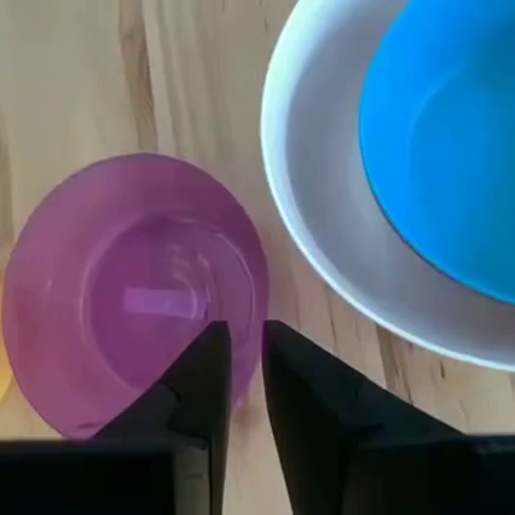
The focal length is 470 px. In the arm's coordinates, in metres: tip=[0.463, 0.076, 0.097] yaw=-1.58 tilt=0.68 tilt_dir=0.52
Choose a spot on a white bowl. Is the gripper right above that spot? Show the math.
White bowl: pixel (342, 286)
Spot straight below the gripper: (318, 348)
Error right in the image ≈ 0.018 m
Error up in the image ≈ 0.017 m
Image right, in the arm's axes = (cos(yaw), sin(yaw)) = (cos(-1.58), sin(-1.58)) = (-0.009, -1.000)
Image up, in the arm's axes = (-sin(yaw), cos(yaw)) = (1.000, -0.009)
Move = error right * image right + error up * image up = 0.018 * (-0.009, -1.000) + 0.017 * (1.000, -0.009) = (0.017, -0.018) m
Goal = tip + move = (0.463, 0.076) + (0.017, -0.018) = (0.480, 0.058) m
Length of the move = sqrt(0.017^2 + (-0.018)^2) = 0.025 m
Lined up (within 0.02 m)? 0.025 >= 0.02, so no
